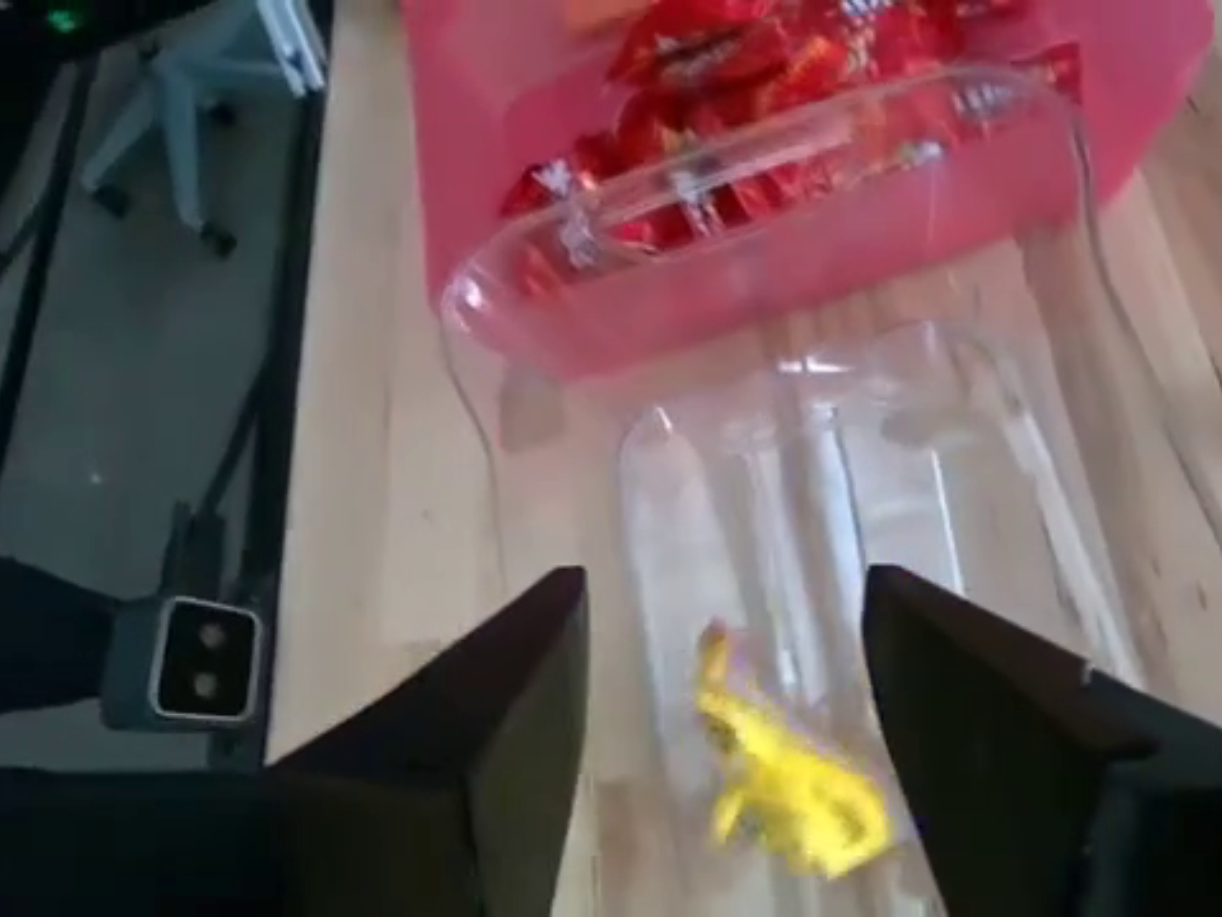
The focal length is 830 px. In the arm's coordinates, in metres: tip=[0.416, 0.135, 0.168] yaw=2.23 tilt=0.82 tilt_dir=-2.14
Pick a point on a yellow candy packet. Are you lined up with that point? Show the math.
Yellow candy packet: pixel (785, 780)
Spot straight below the gripper: (880, 721)
Offset right in the image ≈ -0.024 m
Offset up in the image ≈ -0.018 m
Image right, in the arm's axes = (cos(yaw), sin(yaw)) = (cos(2.23), sin(2.23)) = (-0.612, 0.790)
Image up, in the arm's axes = (-sin(yaw), cos(yaw)) = (-0.790, -0.612)
Move = offset right × image right + offset up × image up = -0.024 × (-0.612, 0.790) + (-0.018) × (-0.790, -0.612) = (0.029, -0.008) m
New position = tip + move = (0.416, 0.135) + (0.029, -0.008) = (0.445, 0.127) m
Length of the move = √(0.029² + (-0.008)²) = 0.030 m
Lined up (within 0.02 m)? 0.030 ≥ 0.02, so no
